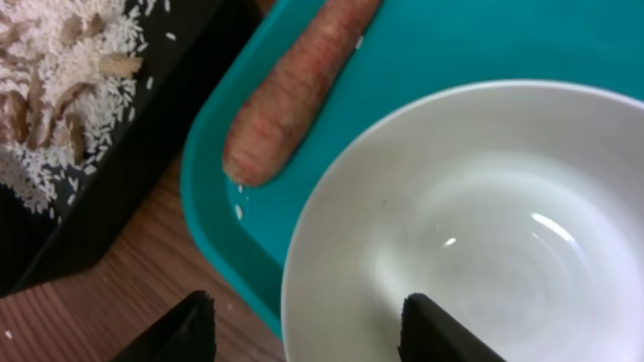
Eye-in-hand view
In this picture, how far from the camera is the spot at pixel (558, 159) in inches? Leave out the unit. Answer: 5.1
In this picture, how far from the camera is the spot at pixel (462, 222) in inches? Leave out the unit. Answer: 5.9
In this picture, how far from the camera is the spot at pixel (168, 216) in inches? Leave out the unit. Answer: 7.8
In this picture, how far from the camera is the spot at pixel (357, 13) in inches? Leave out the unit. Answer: 6.2
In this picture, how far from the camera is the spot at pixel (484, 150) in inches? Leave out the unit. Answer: 5.3
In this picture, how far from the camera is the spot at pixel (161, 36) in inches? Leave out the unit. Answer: 8.2
